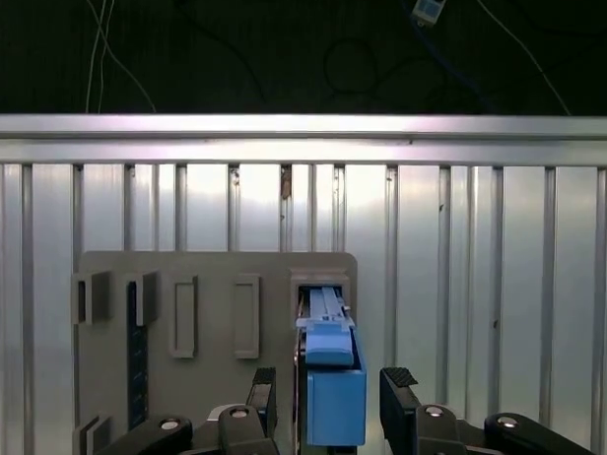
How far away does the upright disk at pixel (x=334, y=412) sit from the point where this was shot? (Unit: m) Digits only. 0.135
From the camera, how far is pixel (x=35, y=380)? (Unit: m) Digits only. 0.297
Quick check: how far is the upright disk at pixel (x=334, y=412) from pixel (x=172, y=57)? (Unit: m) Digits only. 1.189
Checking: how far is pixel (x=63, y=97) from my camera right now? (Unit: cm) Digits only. 113.4
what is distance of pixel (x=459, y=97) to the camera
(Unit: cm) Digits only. 109.4
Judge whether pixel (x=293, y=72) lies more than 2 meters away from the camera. no
